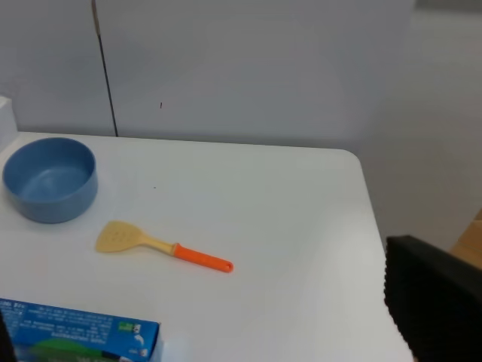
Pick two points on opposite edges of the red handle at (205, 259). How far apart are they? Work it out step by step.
Physical size: about 7.8 cm
Edges: (174, 249), (232, 269)
Apparent size = sqrt((232 - 174)^2 + (269 - 249)^2) = 61 px
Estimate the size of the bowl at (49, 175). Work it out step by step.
Physical size: about 11.9 cm
Edges: (5, 185), (95, 176)
Apparent size = sqrt((95 - 5)^2 + (185 - 176)^2) = 90 px
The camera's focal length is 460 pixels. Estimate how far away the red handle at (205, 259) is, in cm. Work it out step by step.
Depth = focal length * physical size / apparent size = 460 * 7.8 / 61 = 58.8 cm
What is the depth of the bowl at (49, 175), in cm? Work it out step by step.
Depth = focal length * physical size / apparent size = 460 * 11.9 / 90 = 60.8 cm
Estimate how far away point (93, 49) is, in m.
0.63
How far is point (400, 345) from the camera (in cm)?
53.8
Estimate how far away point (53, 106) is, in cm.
70.6
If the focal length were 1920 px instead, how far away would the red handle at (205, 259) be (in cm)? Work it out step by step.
Depth = focal length * physical size / apparent size = 1920 * 7.8 / 61 = 245.5 cm
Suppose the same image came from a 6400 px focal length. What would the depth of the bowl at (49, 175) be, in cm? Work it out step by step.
Depth = focal length * physical size / apparent size = 6400 * 11.9 / 90 = 846.2 cm
